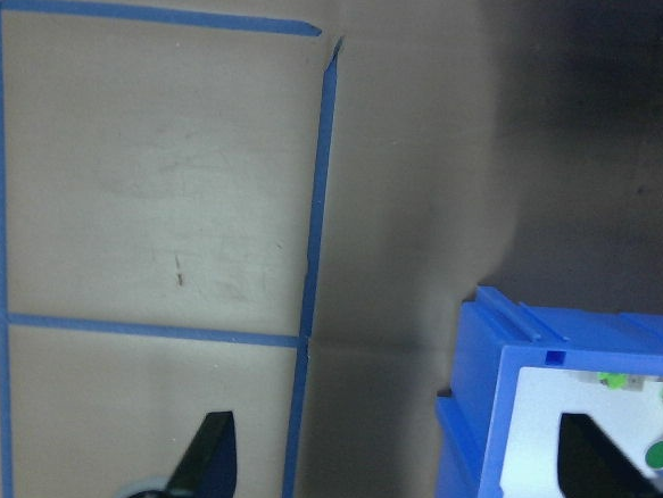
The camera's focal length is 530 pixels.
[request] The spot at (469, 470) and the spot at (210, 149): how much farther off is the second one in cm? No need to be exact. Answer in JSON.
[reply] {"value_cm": 7}
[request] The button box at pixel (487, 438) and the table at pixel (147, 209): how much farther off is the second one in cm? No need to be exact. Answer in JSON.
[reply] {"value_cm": 11}
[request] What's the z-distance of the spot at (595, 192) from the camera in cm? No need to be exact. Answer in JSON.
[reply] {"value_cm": 40}
